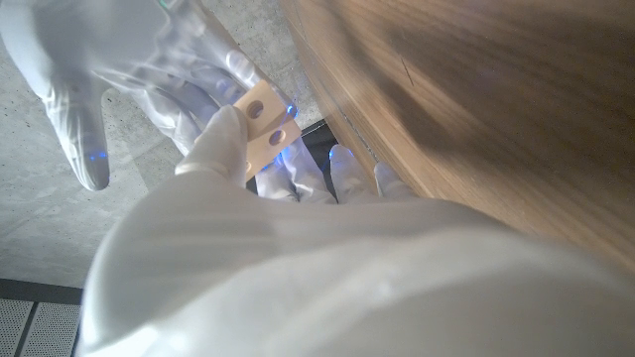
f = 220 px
(1) Which lies at a shorter distance from the camera: the spot at column 361, row 162 or the spot at column 115, row 190?
Solution: the spot at column 361, row 162
(2) If I'm looking through this camera, how far away is the spot at column 490, row 55, in mm? No need to be exact.
Solution: approx. 100 millimeters
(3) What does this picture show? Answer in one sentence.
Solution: White-gloved hands hold a small beige piece with round holes beside a wood-grain surface, with a grey concrete-like surface behind.
(4) Depth to the point at column 264, row 125, please. In mm, please. No need to be exact.
Solution: approx. 136 millimeters
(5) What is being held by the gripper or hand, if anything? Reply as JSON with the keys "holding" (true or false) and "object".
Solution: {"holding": true, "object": "small beige piece with round holes"}
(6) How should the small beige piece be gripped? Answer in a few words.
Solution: Gently pinch it by its edges.
